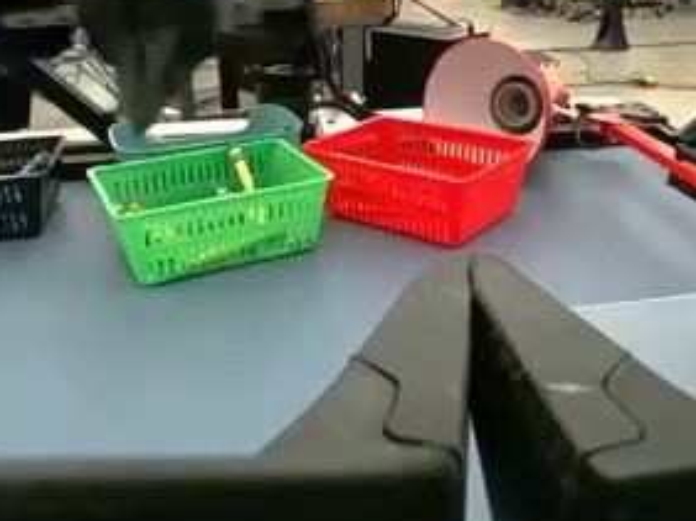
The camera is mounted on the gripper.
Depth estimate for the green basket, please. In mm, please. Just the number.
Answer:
524
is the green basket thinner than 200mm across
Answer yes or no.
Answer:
Yes
